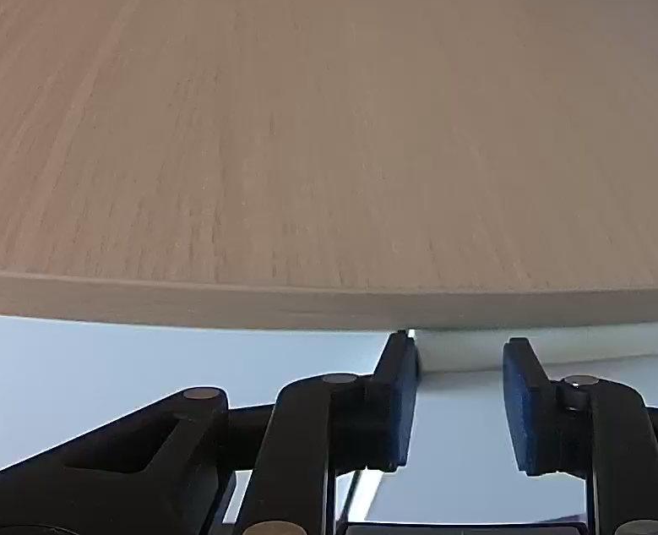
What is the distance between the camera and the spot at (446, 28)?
Approximately 250 mm
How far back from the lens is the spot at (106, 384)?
Approximately 166 mm
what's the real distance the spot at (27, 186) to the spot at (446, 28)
Approximately 178 mm
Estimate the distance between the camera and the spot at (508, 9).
Approximately 276 mm
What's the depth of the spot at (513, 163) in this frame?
Approximately 191 mm
